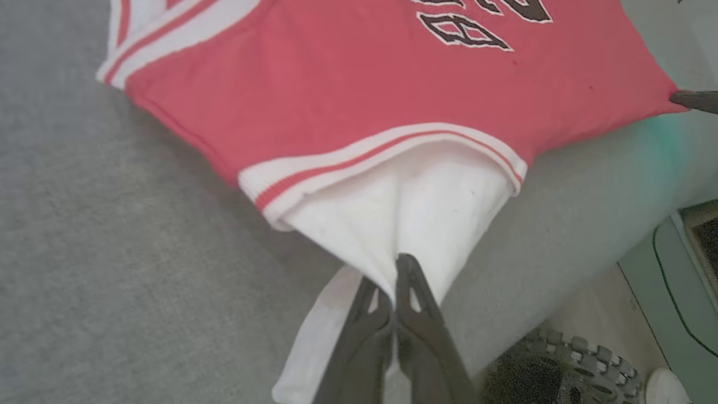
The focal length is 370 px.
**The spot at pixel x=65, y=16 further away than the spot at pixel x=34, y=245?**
Yes.

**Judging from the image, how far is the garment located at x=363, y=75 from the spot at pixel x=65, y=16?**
It's about 12.0 centimeters.

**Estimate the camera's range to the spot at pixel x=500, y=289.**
The depth is 22.2 centimeters.

